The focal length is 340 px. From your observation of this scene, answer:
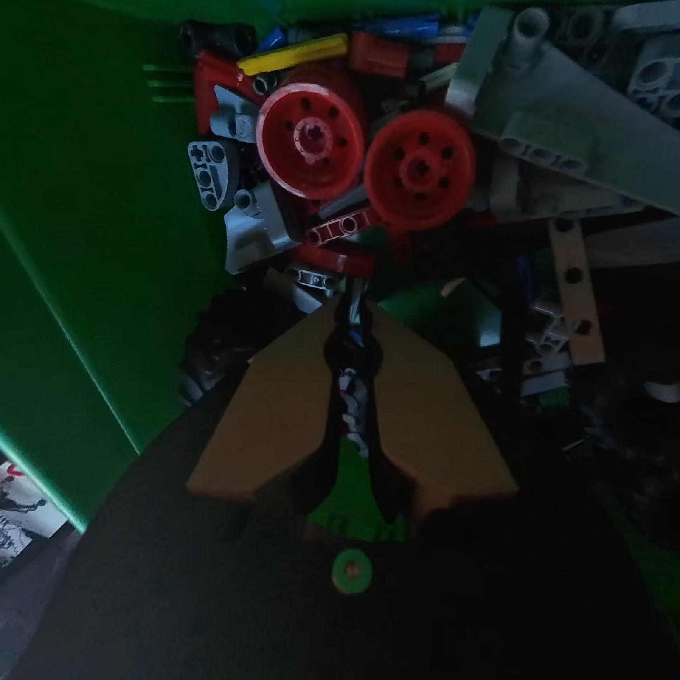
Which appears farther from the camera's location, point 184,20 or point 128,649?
point 184,20

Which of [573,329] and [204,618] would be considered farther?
[573,329]

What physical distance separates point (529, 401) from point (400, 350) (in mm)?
84

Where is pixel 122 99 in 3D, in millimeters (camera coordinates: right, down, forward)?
(-61, -68, 98)

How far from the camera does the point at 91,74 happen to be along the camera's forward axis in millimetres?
90

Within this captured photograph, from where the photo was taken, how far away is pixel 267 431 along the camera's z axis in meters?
0.08

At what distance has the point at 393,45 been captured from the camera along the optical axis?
0.09 m

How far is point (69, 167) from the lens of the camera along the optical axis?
9.1 cm

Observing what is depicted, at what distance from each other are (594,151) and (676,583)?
0.18m

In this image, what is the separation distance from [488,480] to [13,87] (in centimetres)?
13.0

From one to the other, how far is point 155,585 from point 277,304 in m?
0.10

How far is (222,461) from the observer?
72mm

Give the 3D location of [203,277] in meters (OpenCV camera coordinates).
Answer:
(-0.054, -0.025, 0.141)

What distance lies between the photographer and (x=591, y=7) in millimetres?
75

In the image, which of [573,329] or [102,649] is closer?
[102,649]

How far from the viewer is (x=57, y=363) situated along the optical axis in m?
0.10

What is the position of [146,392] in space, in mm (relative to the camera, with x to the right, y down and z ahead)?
(-70, 19, 129)

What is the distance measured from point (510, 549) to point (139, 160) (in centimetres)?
13.6

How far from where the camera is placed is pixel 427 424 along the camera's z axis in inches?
3.05

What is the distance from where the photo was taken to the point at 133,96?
100 millimetres

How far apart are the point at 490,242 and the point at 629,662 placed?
0.355 ft
